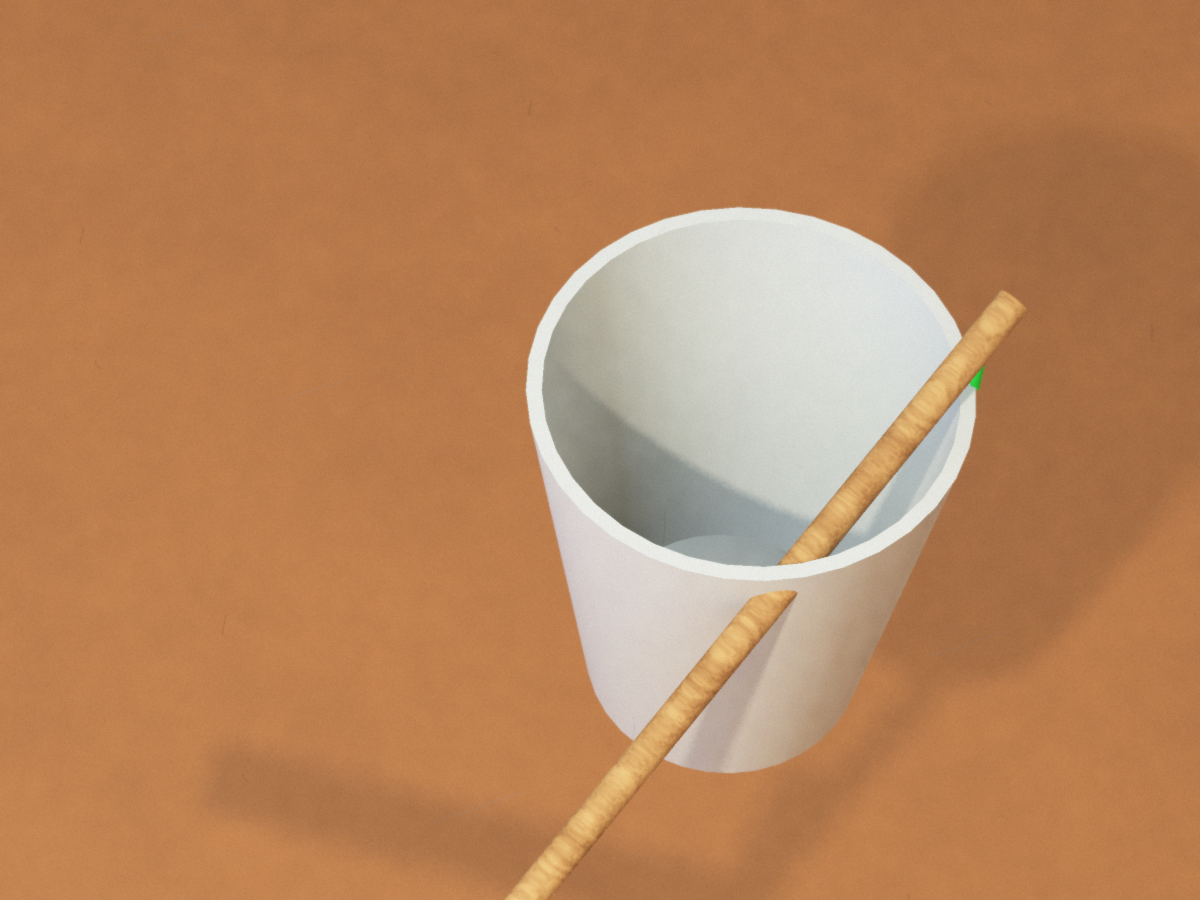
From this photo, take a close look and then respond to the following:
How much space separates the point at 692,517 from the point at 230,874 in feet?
1.18

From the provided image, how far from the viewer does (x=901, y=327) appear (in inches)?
24.30

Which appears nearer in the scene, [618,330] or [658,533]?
[618,330]

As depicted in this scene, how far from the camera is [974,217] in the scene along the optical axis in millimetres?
1147

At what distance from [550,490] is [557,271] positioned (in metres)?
0.54

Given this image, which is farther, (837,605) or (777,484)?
(777,484)

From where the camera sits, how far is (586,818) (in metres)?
0.57

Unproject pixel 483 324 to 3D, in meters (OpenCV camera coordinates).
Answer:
(-0.042, -0.045, 1.116)

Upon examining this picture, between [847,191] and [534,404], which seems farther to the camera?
[847,191]

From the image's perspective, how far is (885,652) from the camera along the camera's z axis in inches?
41.15

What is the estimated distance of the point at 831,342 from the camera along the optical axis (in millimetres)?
636

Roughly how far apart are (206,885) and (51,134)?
0.32 metres

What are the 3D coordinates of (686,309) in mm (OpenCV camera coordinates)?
(18, -29, 634)

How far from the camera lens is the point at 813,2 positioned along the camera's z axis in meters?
1.20

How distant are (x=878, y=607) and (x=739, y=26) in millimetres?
618

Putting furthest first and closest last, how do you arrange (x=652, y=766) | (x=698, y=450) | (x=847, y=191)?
(x=847, y=191) → (x=698, y=450) → (x=652, y=766)

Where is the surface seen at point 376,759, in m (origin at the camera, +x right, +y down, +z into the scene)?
(-0.074, 0.102, 1.019)

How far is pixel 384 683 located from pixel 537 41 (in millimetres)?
286

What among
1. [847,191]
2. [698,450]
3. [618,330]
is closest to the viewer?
[618,330]

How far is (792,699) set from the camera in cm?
63.1

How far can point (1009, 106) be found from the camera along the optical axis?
1176 mm

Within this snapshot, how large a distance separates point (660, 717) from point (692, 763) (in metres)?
0.09

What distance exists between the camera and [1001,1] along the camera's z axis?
3.953ft
